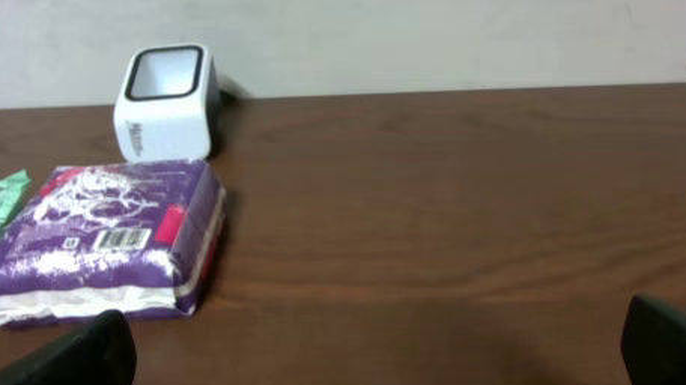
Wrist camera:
(1) Work out how far the surface at x=42, y=241 is from the camera's viewpoint. I need it in cm. Digits only.
Solution: 31.2
(2) Give the depth of the surface at x=510, y=106 relative to the camera. I need it in cm. Digits only.
Solution: 55.1
(3) depth from camera for the surface at x=124, y=327
I need it in cm. Digits only.
Solution: 9.8
(4) closest to cam between the surface at x=546, y=345 and the surface at x=109, y=208?
Solution: surface at x=546, y=345
